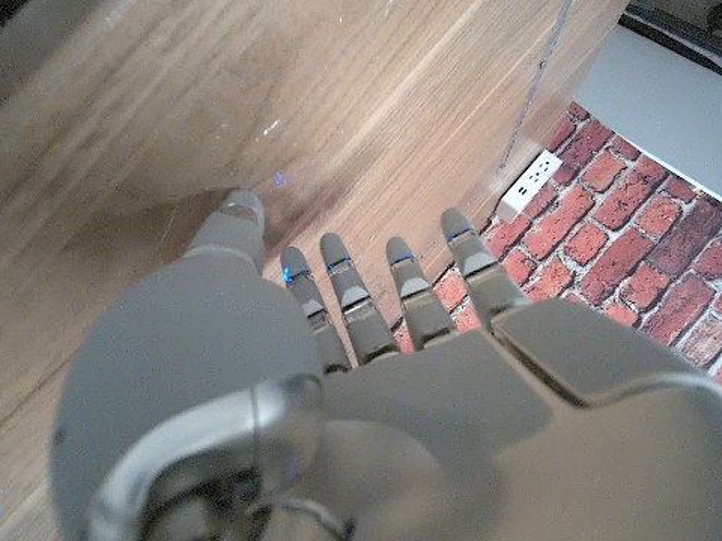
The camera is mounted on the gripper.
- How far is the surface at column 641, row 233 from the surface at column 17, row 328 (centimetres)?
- 96.5 cm
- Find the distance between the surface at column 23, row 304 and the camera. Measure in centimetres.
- 10.4 cm
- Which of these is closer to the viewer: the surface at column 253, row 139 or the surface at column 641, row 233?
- the surface at column 253, row 139
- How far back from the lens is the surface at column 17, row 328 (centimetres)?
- 10.7 cm
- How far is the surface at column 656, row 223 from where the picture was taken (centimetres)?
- 74.8 cm
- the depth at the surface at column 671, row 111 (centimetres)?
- 145.0 cm
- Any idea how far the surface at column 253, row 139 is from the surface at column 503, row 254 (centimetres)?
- 74.4 cm
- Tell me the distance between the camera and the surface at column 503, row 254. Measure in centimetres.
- 78.1 cm
